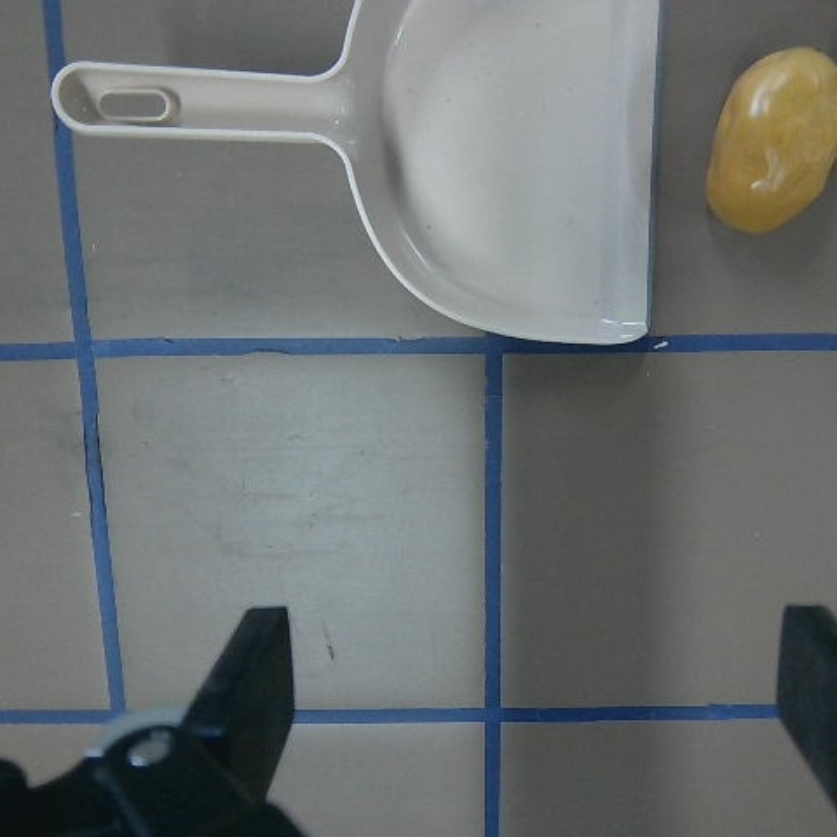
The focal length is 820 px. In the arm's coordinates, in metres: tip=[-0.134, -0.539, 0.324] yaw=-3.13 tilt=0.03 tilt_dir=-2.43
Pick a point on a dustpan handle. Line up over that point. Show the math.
Dustpan handle: at (105, 100)
Spot straight below the gripper: (497, 379)
Gap right in the picture ~ -0.183 m
Gap up in the picture ~ 0.146 m
Picture right, in the arm's axes = (cos(yaw), sin(yaw)) = (cos(-3.13), sin(-3.13)) = (-1.000, -0.012)
Picture up, in the arm's axes = (-sin(yaw), cos(yaw)) = (0.012, -1.000)
Move = gap right * picture right + gap up * picture up = -0.183 * (-1.000, -0.012) + 0.146 * (0.012, -1.000) = (0.185, -0.144) m
New position = tip + move = (-0.134, -0.539) + (0.185, -0.144) = (0.051, -0.683) m
Length of the move = sqrt(0.185**2 + (-0.144)**2) = 0.234 m
Already lined up (within 0.02 m)? 0.234 >= 0.02, so no
